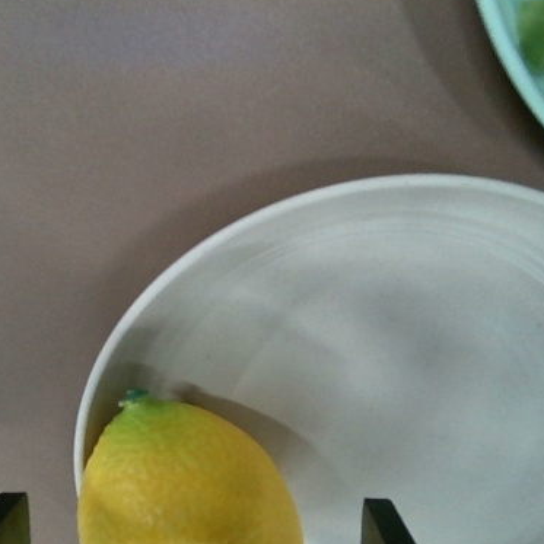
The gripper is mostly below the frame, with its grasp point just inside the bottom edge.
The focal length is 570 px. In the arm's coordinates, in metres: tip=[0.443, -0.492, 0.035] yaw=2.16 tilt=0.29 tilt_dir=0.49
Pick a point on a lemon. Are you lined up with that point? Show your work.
Lemon: at (190, 533)
Spot straight below the gripper: (196, 524)
Offset right in the picture ~ 0.000 m
Offset up in the picture ~ 0.012 m
Picture right, in the arm's axes = (cos(yaw), sin(yaw)) = (cos(2.16), sin(2.16)) = (-0.556, 0.831)
Picture up, in the arm's axes = (-sin(yaw), cos(yaw)) = (-0.831, -0.556)
Move = offset right * picture right + offset up * picture up = 0.000 * (-0.556, 0.831) + 0.012 * (-0.831, -0.556) = (-0.010, -0.007) m
New position = tip + move = (0.443, -0.492) + (-0.010, -0.007) = (0.433, -0.499) m
Length of the move = sqrt((-0.010)**2 + (-0.007)**2) = 0.012 m
Lined up (within 0.02 m)? 0.012 < 0.02, so yes
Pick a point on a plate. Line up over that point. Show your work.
Plate: at (463, 393)
Spot straight below the gripper: (196, 524)
Offset right in the picture ~ 0.085 m
Offset up in the picture ~ 0.023 m
Picture right, in the arm's axes = (cos(yaw), sin(yaw)) = (cos(2.16), sin(2.16)) = (-0.556, 0.831)
Picture up, in the arm's axes = (-sin(yaw), cos(yaw)) = (-0.831, -0.556)
Move = offset right * picture right + offset up * picture up = 0.085 * (-0.556, 0.831) + 0.023 * (-0.831, -0.556) = (-0.066, 0.058) m
New position = tip + move = (0.443, -0.492) + (-0.066, 0.058) = (0.377, -0.434) m
Length of the move = sqrt((-0.066)**2 + 0.058**2) = 0.088 m
Already lined up (within 0.02 m)? 0.088 >= 0.02, so no
